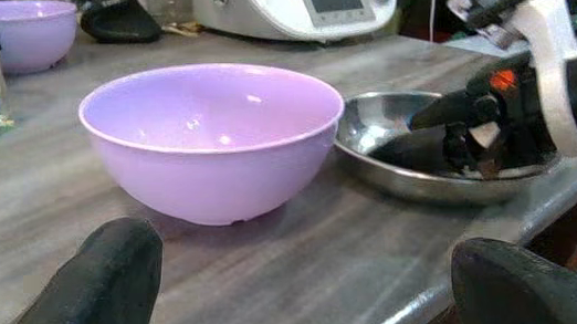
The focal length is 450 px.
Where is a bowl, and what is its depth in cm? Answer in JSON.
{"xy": [211, 135], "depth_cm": 30.5}
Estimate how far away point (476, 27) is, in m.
0.231
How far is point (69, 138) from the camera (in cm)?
35.6
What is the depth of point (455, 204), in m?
0.266
